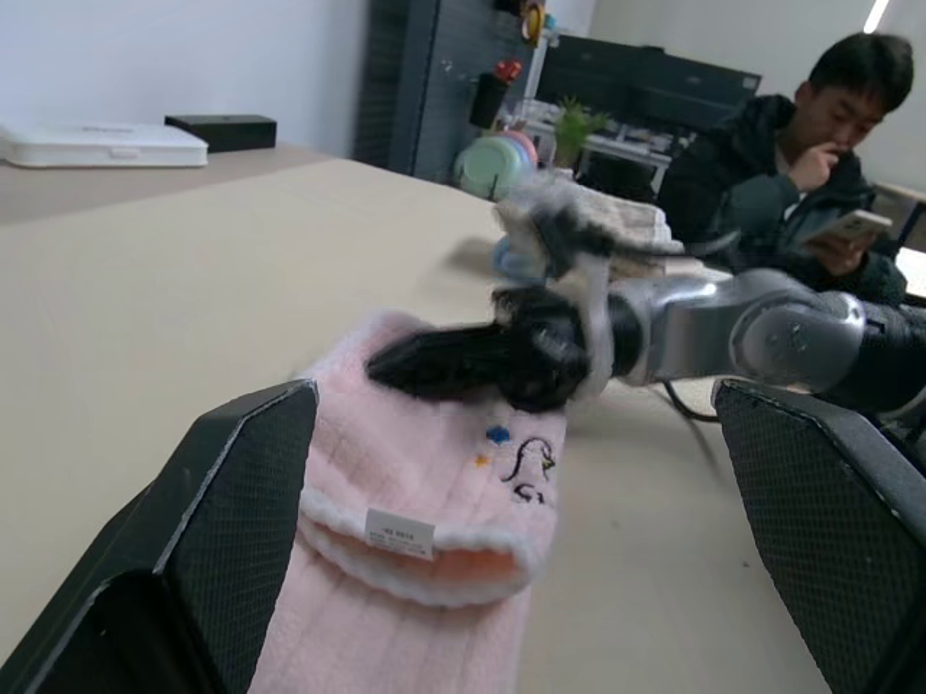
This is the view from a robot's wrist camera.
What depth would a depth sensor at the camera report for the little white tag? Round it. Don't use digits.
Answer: Twenty centimetres
